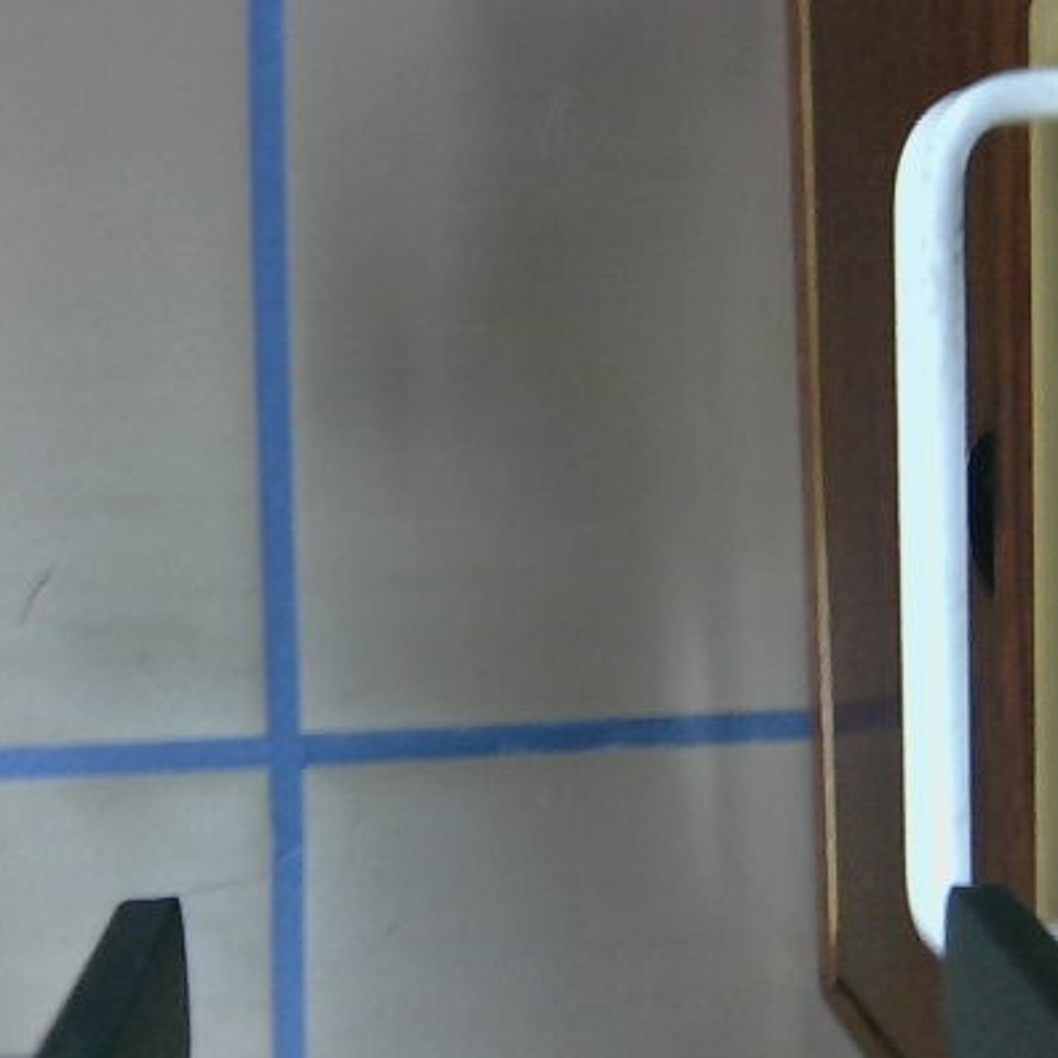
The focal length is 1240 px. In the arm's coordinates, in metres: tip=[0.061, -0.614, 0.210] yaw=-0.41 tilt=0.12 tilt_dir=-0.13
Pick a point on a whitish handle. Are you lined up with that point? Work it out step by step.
Whitish handle: pixel (1029, 94)
Going straight down, the gripper lands at: (421, 610)
Offset right in the picture ≈ 0.095 m
Offset up in the picture ≈ 0.118 m
Picture right, in the arm's axes = (cos(yaw), sin(yaw)) = (cos(-0.41), sin(-0.41)) = (0.917, -0.399)
Picture up, in the arm's axes = (-sin(yaw), cos(yaw)) = (0.399, 0.917)
Move = offset right × picture right + offset up × picture up = 0.095 × (0.917, -0.399) + 0.118 × (0.399, 0.917) = (0.134, 0.070) m
Goal = tip + move = (0.061, -0.614) + (0.134, 0.070) = (0.195, -0.544) m
Length of the move = √(0.134² + 0.070²) = 0.151 m
Lined up (within 0.02 m)? 0.151 ≥ 0.02, so no
